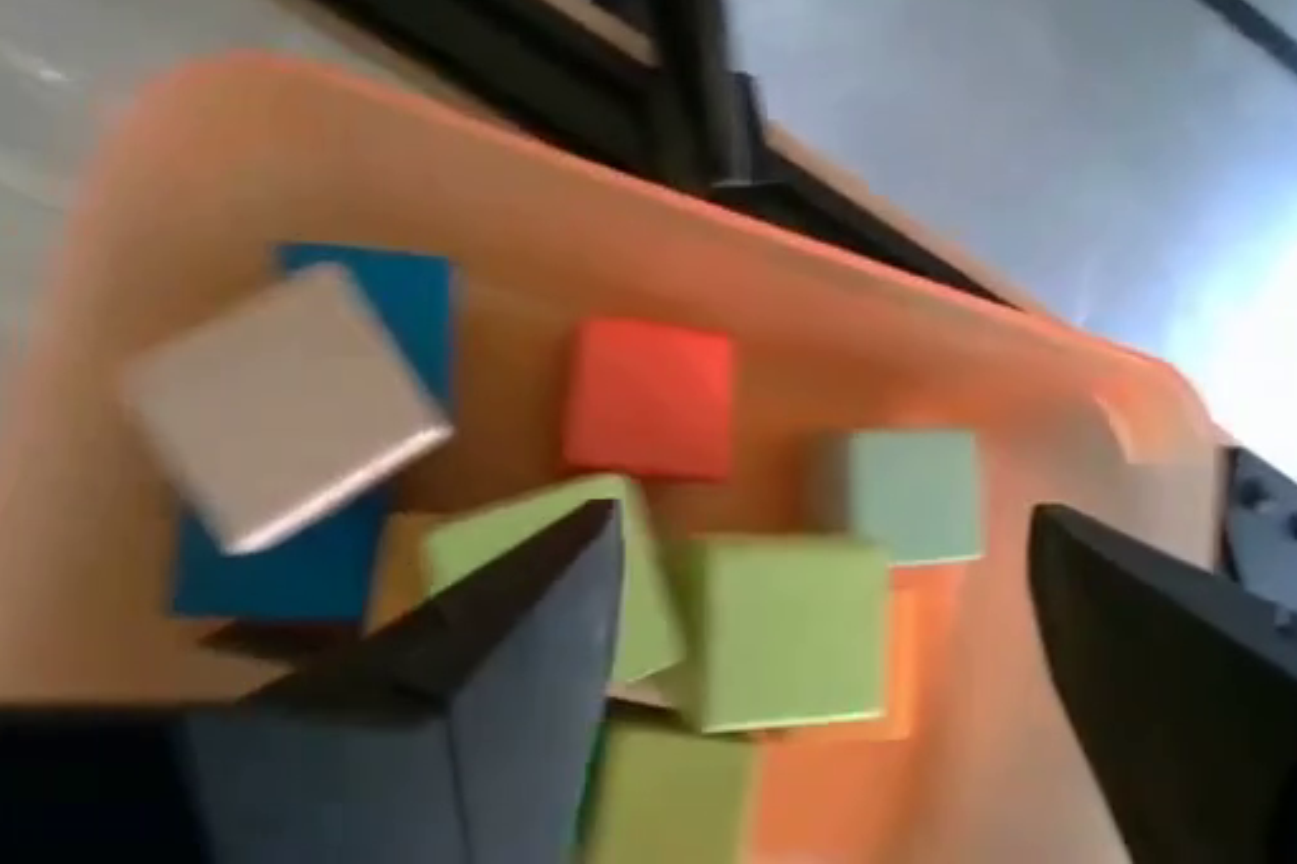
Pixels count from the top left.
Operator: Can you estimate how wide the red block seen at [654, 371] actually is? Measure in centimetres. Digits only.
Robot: 3.1
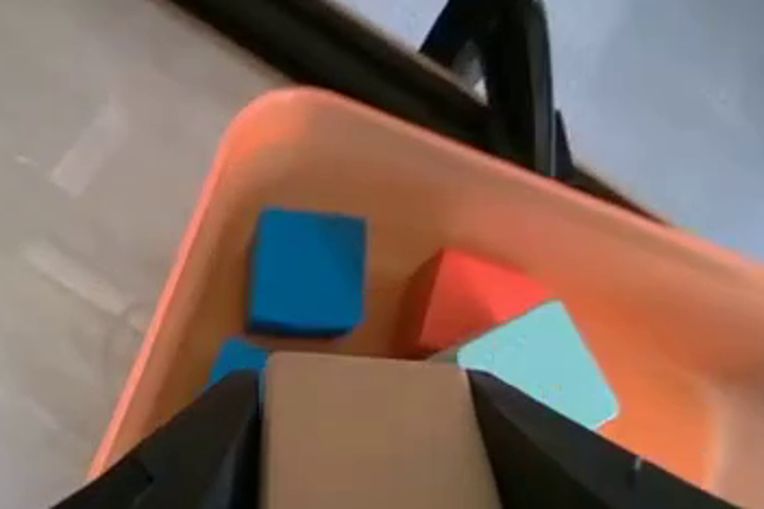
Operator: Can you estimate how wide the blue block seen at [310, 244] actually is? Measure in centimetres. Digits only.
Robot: 3.1
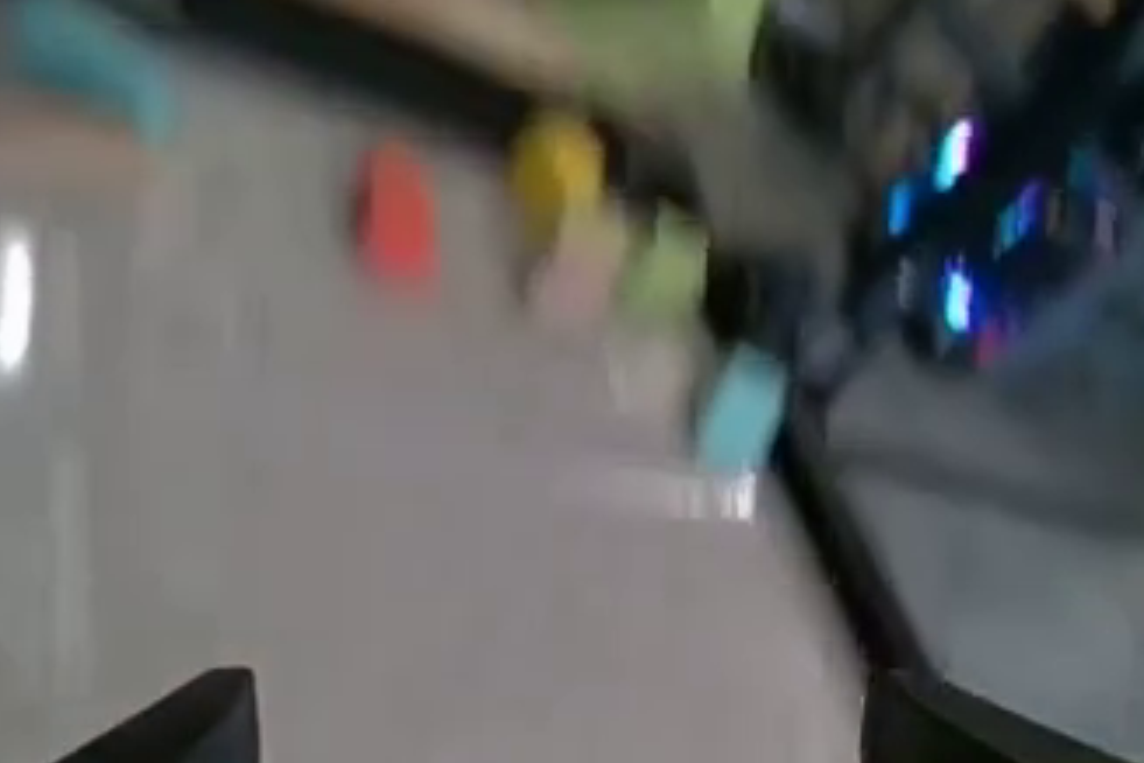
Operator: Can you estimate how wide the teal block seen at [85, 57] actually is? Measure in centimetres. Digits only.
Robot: 3.3
